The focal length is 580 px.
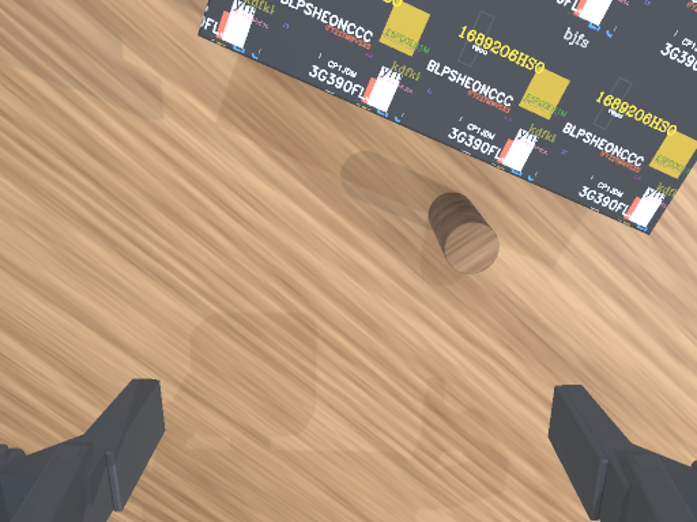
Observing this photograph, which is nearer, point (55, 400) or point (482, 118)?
point (482, 118)

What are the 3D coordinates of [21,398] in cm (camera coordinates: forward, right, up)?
(34.6, -19.6, -8.3)

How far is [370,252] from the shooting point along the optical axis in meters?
0.313

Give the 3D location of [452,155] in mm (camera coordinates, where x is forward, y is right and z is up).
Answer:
(295, 53, 54)

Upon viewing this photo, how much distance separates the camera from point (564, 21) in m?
0.182

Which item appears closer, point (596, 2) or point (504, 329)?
point (596, 2)

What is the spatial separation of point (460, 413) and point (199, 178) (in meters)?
0.204

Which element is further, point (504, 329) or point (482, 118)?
point (504, 329)

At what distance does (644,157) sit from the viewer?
0.644 ft

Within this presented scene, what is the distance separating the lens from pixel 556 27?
7.18 inches

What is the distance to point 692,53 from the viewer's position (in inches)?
7.28

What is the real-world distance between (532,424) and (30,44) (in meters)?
0.342

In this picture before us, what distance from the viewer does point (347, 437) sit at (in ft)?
1.163

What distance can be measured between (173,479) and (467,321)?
0.210 meters

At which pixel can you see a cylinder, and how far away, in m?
(463,234), 0.250 m

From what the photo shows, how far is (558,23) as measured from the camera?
0.182m

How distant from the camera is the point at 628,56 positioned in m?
0.185

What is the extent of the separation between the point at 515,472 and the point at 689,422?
0.109m
